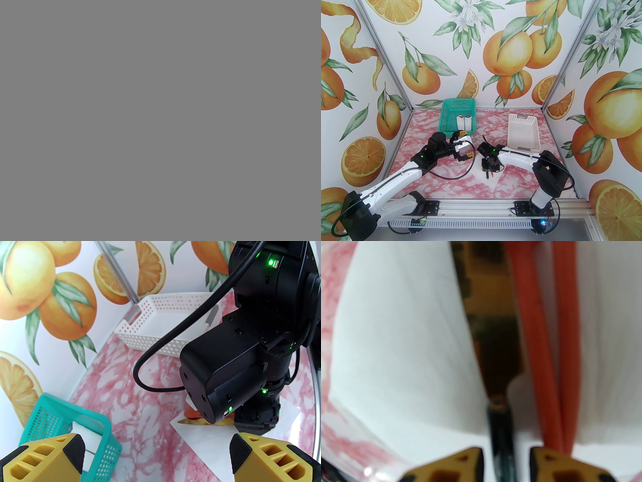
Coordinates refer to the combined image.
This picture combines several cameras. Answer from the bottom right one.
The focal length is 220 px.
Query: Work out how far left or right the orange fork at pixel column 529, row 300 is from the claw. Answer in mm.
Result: Something like 5 mm right.
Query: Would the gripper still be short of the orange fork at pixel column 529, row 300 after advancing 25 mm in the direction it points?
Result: Nope.
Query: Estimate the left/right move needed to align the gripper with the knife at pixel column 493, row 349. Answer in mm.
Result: Best guess: 7 mm left.
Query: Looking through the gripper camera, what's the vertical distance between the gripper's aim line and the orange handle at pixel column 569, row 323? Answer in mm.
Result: Roughly 60 mm up.
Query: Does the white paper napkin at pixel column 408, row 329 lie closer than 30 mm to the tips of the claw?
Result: Nope.
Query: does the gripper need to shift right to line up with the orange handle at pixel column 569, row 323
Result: Yep.
